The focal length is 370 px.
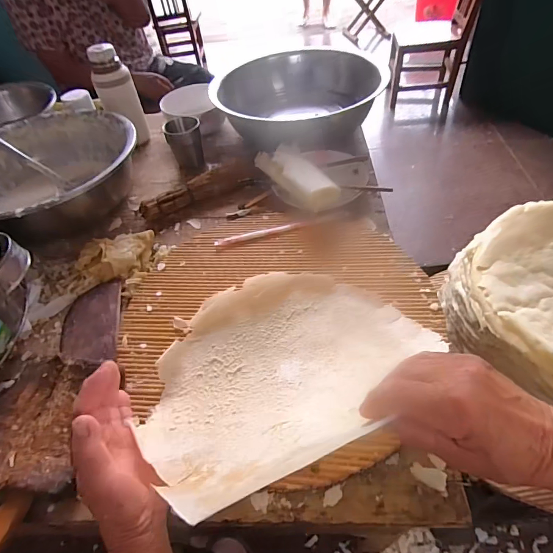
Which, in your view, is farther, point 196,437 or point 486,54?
point 486,54

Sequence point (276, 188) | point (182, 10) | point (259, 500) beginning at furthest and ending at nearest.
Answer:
point (182, 10) → point (276, 188) → point (259, 500)

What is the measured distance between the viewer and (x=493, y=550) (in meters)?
0.684

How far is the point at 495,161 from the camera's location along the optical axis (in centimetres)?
148.0

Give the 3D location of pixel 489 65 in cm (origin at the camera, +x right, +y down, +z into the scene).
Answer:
(101.2, -100.0, 177.5)

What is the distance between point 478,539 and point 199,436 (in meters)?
0.646

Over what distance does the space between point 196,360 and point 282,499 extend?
185mm

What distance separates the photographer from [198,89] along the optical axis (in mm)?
895

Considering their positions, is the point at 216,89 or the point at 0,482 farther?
the point at 216,89

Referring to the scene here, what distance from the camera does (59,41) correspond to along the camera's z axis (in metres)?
1.250

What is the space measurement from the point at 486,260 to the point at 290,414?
0.361m

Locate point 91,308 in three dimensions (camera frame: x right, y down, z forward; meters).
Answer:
(-0.273, 0.047, 0.554)

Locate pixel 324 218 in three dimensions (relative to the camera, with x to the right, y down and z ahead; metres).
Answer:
(0.080, -0.097, 0.626)

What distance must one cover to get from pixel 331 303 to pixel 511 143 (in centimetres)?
153.2

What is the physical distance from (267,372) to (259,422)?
0.074m

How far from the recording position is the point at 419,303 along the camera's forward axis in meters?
0.493

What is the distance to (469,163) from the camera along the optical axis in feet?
4.899

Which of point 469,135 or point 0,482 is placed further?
point 469,135

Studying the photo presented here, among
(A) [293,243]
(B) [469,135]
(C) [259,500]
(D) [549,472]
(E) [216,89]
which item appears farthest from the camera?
(B) [469,135]

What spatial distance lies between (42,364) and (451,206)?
127.9 cm

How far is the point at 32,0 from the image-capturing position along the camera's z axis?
1174mm

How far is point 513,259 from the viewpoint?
530 mm

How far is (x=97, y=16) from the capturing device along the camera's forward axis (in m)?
1.284
